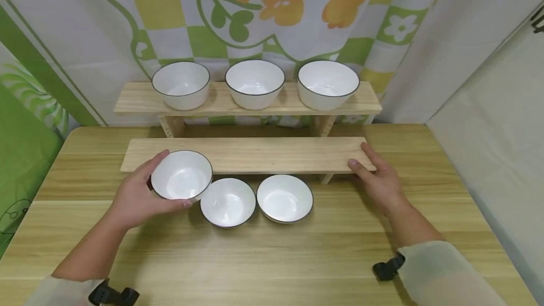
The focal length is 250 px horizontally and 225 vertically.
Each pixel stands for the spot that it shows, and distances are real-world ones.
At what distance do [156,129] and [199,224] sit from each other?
336mm

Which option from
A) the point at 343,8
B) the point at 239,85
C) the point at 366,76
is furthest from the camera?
the point at 366,76

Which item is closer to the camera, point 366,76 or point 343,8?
point 343,8

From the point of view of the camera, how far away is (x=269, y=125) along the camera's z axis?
71.2 centimetres

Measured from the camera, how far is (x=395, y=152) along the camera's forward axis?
0.743m

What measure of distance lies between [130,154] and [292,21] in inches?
17.95

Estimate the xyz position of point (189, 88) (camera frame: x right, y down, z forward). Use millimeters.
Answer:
(-171, -147, 501)

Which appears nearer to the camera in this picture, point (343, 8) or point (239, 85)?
point (343, 8)

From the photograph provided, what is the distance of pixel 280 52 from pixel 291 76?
0.207 feet

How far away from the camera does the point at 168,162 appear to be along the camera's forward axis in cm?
46.8

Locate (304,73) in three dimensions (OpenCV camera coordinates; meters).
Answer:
(0.067, -0.182, 0.523)

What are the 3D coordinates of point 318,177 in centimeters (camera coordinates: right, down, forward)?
(11.2, 6.7, 63.8)

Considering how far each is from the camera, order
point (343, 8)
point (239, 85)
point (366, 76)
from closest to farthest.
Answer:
point (343, 8) → point (239, 85) → point (366, 76)

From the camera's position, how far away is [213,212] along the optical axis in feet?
1.749

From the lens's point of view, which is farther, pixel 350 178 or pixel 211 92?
pixel 350 178

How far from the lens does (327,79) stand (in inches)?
20.40

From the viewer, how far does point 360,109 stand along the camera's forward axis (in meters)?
0.532

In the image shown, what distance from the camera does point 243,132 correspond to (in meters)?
0.689

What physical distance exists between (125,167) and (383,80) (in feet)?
2.025

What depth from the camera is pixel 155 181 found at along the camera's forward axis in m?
0.471

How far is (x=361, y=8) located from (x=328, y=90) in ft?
0.532

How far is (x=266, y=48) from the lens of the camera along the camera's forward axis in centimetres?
49.8

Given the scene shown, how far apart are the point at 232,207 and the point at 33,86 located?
1.885 ft
